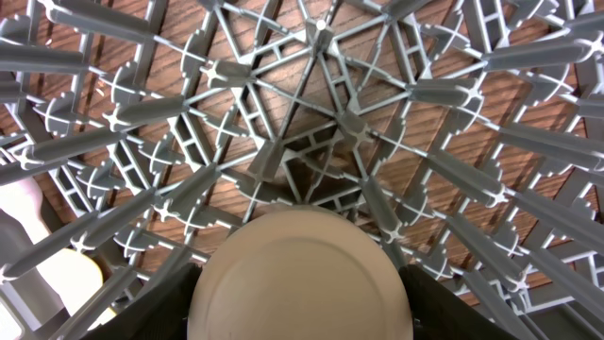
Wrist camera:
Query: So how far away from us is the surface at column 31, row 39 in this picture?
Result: 8.2 in
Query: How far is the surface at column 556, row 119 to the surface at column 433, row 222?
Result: 4.5 in
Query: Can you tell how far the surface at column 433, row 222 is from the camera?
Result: 9.6 in
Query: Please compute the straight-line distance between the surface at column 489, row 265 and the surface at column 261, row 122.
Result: 6.7 in
